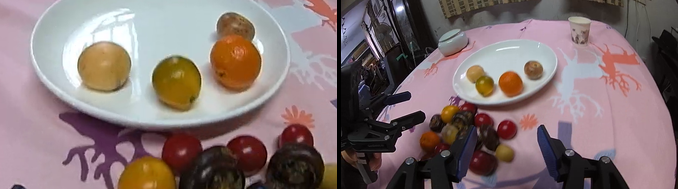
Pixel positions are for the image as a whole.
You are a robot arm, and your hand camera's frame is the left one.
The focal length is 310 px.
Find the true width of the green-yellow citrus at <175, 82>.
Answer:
1.6in
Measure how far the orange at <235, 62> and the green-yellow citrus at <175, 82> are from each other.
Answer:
2.2in
